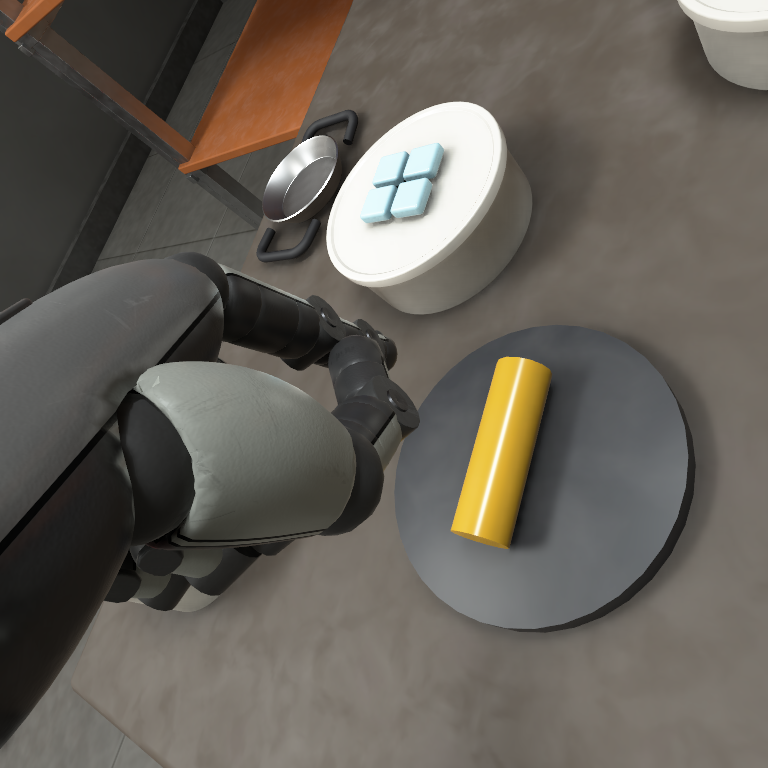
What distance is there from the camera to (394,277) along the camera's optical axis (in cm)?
43.6

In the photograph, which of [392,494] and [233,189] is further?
[233,189]

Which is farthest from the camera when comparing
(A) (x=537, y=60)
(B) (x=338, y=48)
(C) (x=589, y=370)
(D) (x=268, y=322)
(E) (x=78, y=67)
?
(E) (x=78, y=67)

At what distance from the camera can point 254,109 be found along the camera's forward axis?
1.700m

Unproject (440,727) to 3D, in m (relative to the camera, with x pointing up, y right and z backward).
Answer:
(-0.187, 0.031, -0.349)

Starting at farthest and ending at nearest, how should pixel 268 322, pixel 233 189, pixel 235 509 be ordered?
pixel 233 189 > pixel 268 322 > pixel 235 509

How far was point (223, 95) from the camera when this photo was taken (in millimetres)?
1878

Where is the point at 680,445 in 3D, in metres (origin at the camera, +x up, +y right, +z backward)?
(-0.031, 0.147, -0.318)

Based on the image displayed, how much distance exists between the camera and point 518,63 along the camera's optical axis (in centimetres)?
54.4

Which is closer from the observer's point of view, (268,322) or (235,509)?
(235,509)

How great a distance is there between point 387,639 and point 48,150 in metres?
3.204

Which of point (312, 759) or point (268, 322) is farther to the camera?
point (312, 759)

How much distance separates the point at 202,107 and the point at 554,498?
315.9 centimetres

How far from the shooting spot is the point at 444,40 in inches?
24.80

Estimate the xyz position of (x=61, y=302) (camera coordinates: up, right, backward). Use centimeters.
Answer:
(1.1, -4.2, -8.3)

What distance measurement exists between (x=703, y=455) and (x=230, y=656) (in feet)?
1.140

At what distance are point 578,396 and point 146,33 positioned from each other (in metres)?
3.639

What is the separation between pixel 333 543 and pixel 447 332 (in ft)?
0.561

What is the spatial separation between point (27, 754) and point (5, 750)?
0.130 metres

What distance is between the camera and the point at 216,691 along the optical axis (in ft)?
1.508

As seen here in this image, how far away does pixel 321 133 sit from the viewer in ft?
2.311

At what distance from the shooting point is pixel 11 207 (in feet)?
9.260

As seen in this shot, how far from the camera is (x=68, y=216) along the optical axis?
9.852ft
